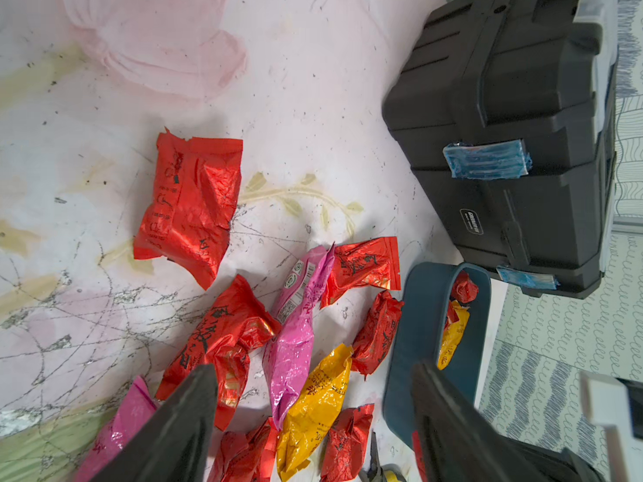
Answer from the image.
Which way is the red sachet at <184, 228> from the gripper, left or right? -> left
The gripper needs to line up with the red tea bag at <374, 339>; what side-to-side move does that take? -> right: 65 millimeters
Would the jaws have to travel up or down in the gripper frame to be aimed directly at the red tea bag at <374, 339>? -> down
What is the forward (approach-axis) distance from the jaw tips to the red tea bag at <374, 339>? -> approx. 165 millimeters
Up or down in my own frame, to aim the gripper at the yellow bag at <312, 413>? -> down
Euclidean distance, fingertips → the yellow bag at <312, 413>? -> approx. 211 millimeters
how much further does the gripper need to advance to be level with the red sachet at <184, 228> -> approx. 92 millimeters
